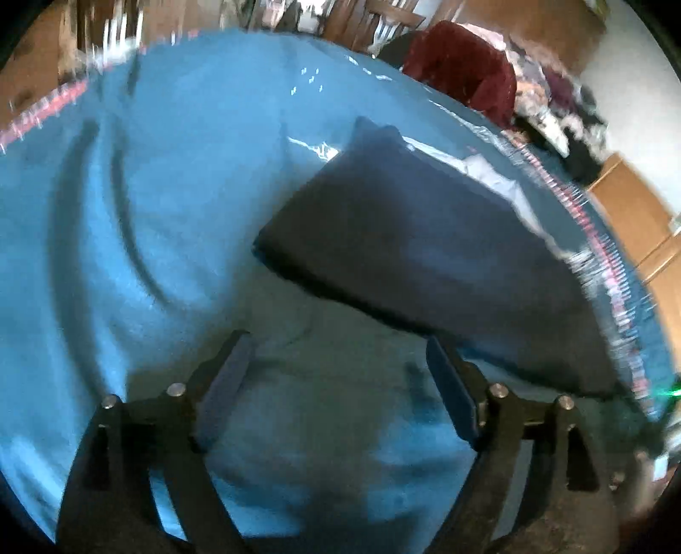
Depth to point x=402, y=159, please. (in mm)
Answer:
Point x=402, y=159 sits about 232 millimeters away.
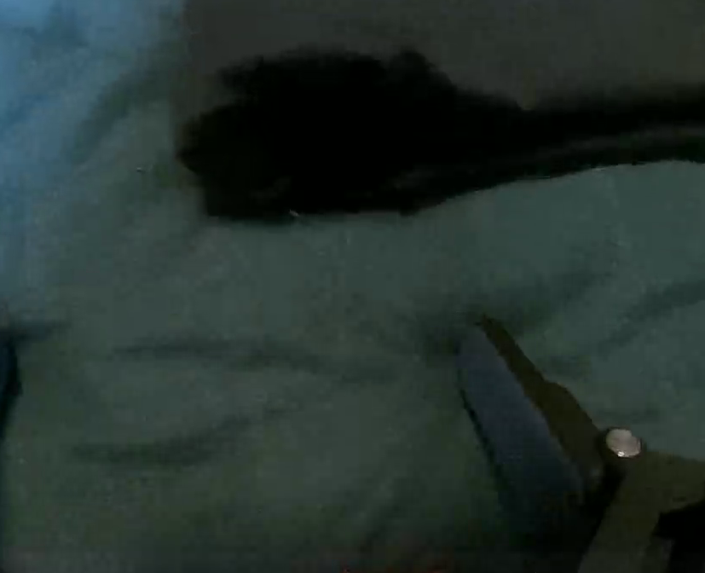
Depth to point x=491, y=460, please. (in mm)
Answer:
Point x=491, y=460 sits about 99 millimeters away.
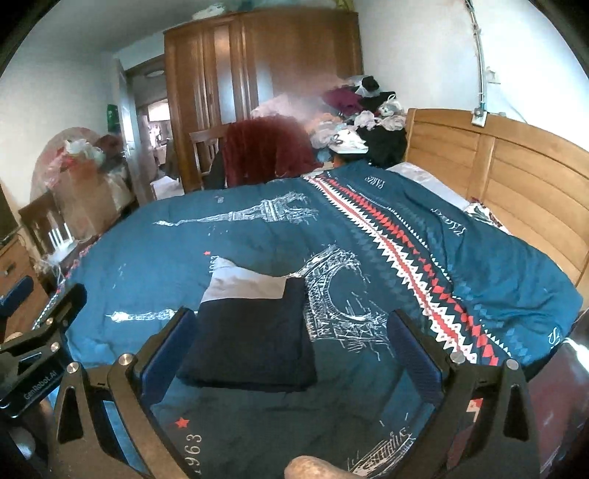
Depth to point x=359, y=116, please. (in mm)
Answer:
Point x=359, y=116 sits about 1394 millimeters away.
